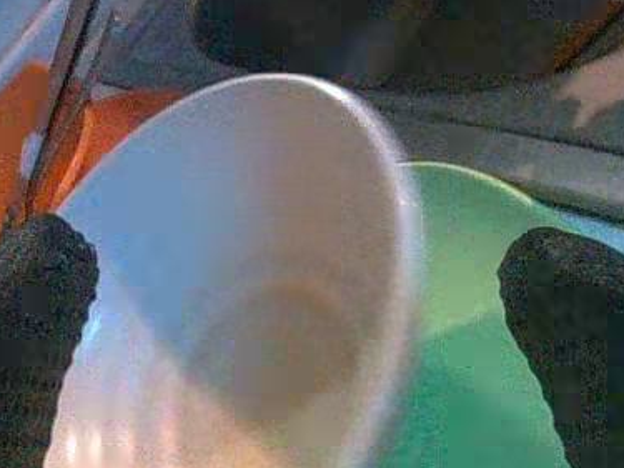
how far is pixel (599, 2) from pixel (172, 250) in real life
(in meters)
0.419
Tell me how far it is between pixel (170, 422) and pixel (233, 413). (in meters)
0.020
For this photo, is pixel (425, 115) or pixel (172, 250) closer to the camera?
pixel (172, 250)
Is it pixel (406, 44) or pixel (170, 422) that's closer to the camera?
pixel (170, 422)
Is pixel (456, 160) more in the foreground than pixel (599, 2)? Return a boolean.
true
Can you tell how far pixel (233, 413) is from the camera? (in meters)
0.201
Length of the straight line joining pixel (425, 115) and pixel (456, 160)? (in meters)
0.032
